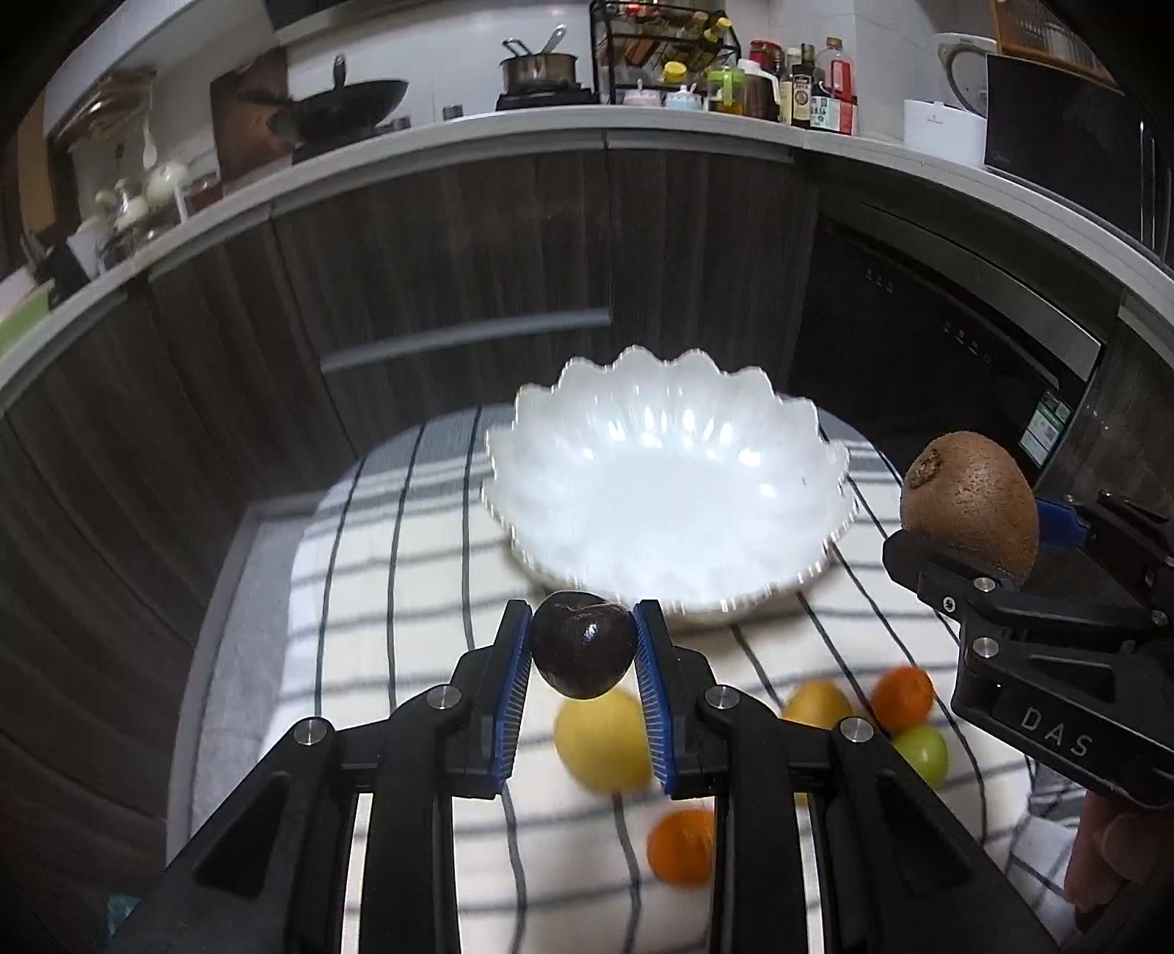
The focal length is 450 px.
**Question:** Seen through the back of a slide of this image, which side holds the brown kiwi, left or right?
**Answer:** left

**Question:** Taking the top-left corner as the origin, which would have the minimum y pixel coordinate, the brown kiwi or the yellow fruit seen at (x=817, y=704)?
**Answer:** the brown kiwi

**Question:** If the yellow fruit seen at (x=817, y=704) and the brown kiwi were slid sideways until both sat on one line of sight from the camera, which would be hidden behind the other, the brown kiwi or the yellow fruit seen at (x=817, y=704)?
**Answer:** the yellow fruit

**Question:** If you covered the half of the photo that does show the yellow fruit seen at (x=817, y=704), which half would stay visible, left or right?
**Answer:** left

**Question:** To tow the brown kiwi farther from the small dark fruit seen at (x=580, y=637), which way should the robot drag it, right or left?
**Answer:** right

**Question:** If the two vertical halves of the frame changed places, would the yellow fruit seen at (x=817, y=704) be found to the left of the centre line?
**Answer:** yes

